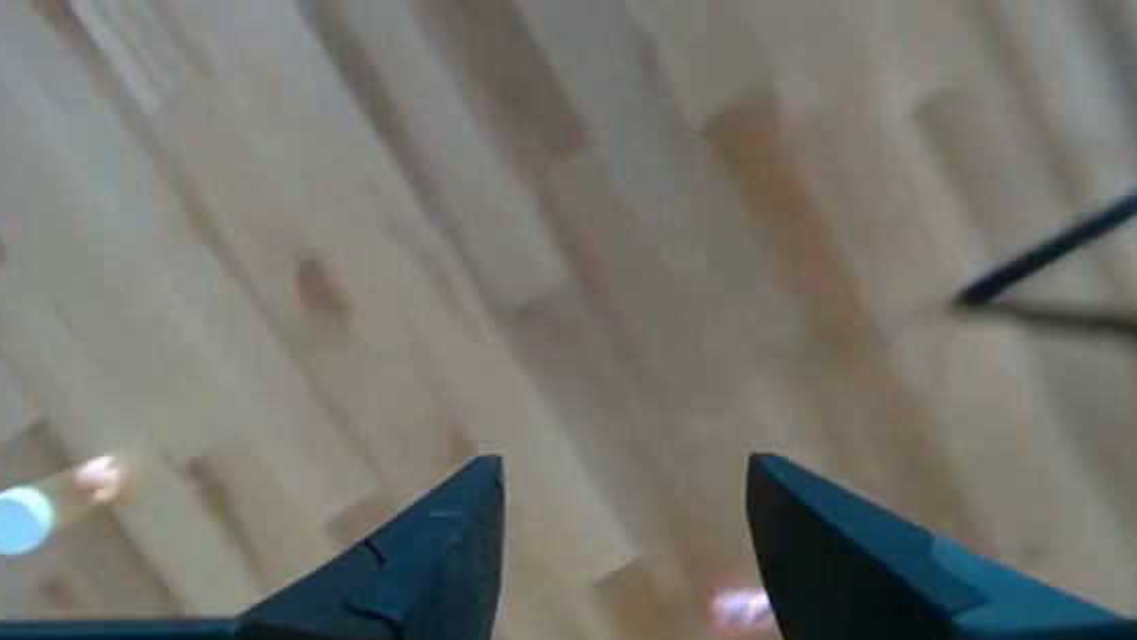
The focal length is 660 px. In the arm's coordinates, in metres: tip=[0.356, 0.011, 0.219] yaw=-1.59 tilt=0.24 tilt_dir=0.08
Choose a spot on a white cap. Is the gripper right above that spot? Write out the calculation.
White cap: pixel (15, 516)
Going straight down, the gripper lands at: (606, 350)
Gap right in the picture ≈ -0.250 m
Gap up in the picture ≈ -0.064 m
Picture right, in the arm's axes = (cos(yaw), sin(yaw)) = (cos(-1.59), sin(-1.59)) = (-0.019, -1.000)
Picture up, in the arm's axes = (-sin(yaw), cos(yaw)) = (1.000, -0.019)
Move = gap right × picture right + gap up × picture up = -0.250 × (-0.019, -1.000) + (-0.064) × (1.000, -0.019) = (-0.059, 0.251) m
Target = tip + move = (0.356, 0.011) + (-0.059, 0.251) = (0.297, 0.262) m
Distance to move = √((-0.059)² + 0.251²) = 0.258 m
Lined up (within 0.02 m)? 0.258 ≥ 0.02, so no
